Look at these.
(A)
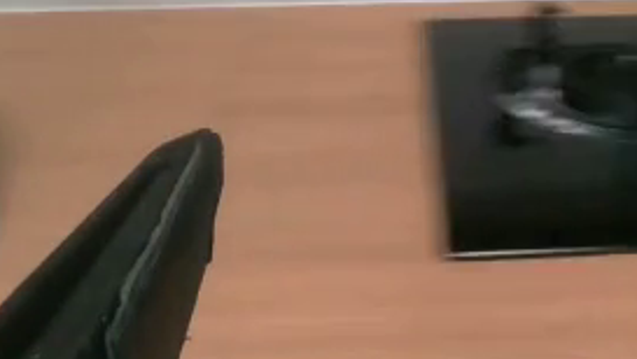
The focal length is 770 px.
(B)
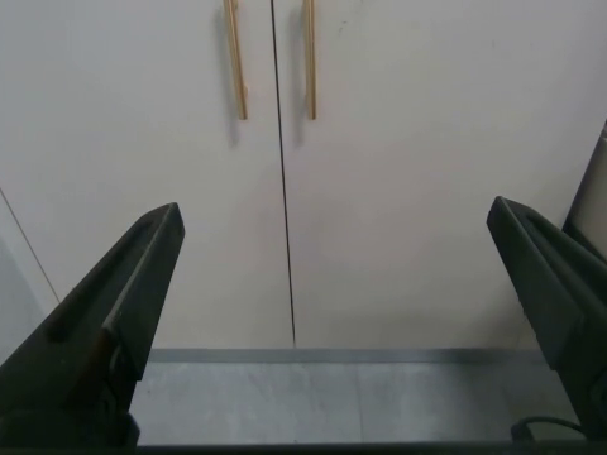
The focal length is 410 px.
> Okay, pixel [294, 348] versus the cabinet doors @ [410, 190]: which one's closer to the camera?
Going with the cabinet doors @ [410, 190].
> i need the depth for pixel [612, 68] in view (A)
Around 677mm.
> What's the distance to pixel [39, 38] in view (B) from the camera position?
Approximately 450mm.
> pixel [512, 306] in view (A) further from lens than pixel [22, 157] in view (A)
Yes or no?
no
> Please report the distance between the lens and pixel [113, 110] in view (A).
Approximately 715mm.
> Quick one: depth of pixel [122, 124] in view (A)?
693mm, roughly.
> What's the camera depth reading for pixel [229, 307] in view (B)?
Around 710mm.
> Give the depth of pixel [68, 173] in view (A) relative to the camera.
Close to 633mm.
